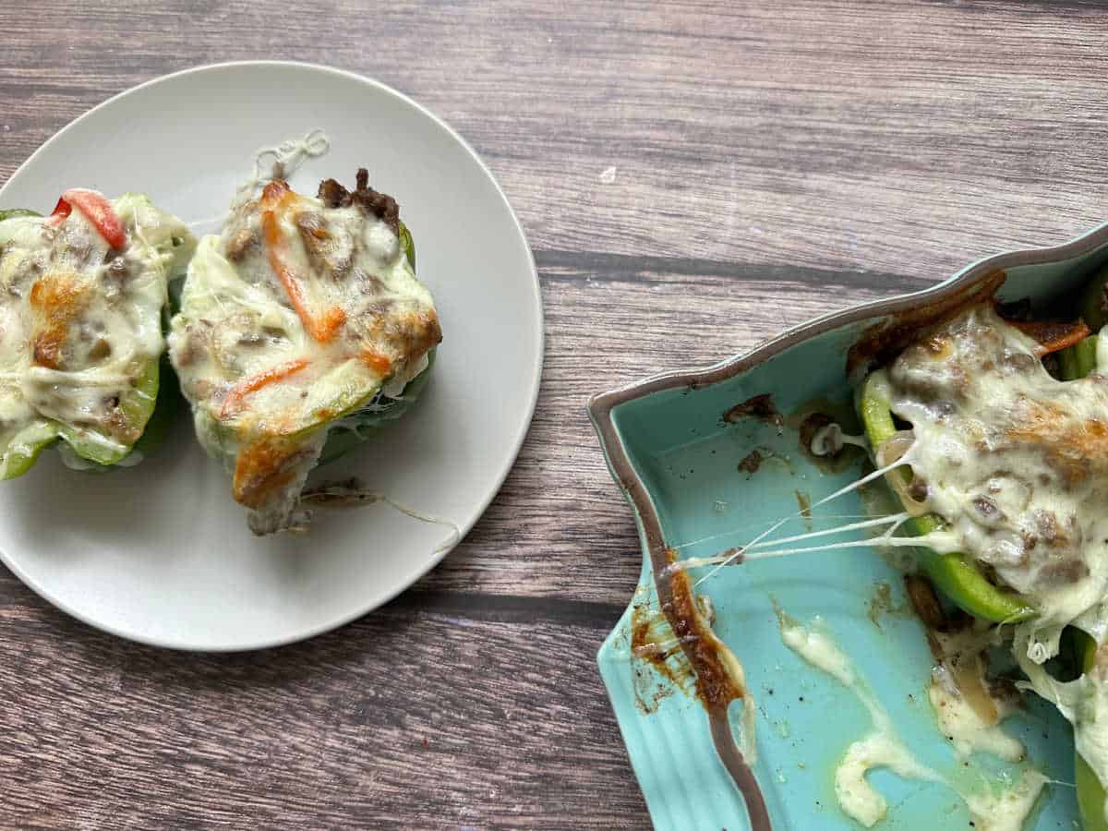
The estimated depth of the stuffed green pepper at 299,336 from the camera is 38.2cm.
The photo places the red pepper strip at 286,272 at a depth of 38.3cm.
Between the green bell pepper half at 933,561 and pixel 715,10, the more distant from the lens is pixel 715,10.
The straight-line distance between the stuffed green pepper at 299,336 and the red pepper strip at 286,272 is 2.1cm.
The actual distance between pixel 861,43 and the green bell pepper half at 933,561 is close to 20.9cm.
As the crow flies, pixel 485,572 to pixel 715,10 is 23.8cm.
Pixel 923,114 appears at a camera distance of 45.6cm.
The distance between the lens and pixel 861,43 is 46.1cm.
